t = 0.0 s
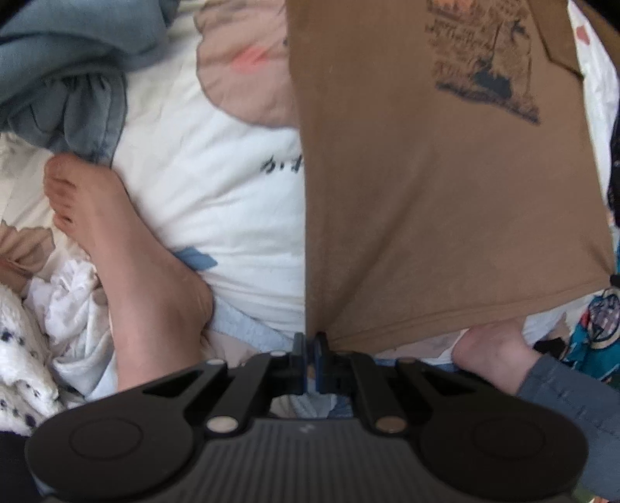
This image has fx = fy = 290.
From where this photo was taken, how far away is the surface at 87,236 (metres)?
0.203
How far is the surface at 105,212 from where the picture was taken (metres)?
0.198
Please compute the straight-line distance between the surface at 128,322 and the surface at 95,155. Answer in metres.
0.171
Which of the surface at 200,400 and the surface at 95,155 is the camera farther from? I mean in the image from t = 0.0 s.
surface at 95,155
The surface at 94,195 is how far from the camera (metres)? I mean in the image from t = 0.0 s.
0.199
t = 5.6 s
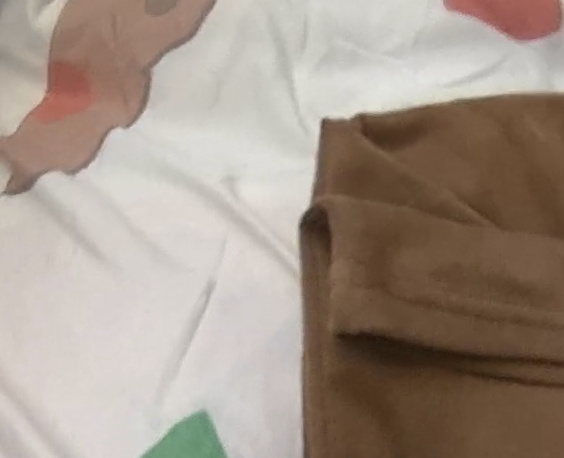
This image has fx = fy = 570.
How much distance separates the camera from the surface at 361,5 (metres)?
0.225
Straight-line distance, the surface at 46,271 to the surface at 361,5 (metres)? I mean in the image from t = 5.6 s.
0.165
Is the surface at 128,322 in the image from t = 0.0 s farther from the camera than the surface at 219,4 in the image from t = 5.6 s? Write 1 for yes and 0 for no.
0
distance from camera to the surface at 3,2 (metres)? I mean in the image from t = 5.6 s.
0.240
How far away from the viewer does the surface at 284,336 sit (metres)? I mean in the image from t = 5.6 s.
0.183
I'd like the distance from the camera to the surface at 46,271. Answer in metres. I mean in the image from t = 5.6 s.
0.200
